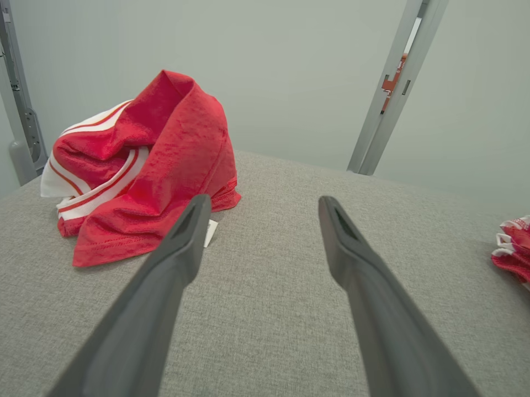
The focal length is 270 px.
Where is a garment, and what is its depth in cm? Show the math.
Position in the image: (132, 193)
Edge pixels: (58, 213), (226, 123)
Size in pixels = √((226 − 58)² + (213 − 123)²) = 191 px
True size ≈ 16.5 cm
Depth = focal length × true size ÷ size in pixels = 270 × 16.5 ÷ 191 = 23.3 cm
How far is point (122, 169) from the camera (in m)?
0.246
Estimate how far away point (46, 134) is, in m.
0.845
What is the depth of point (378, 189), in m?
0.411
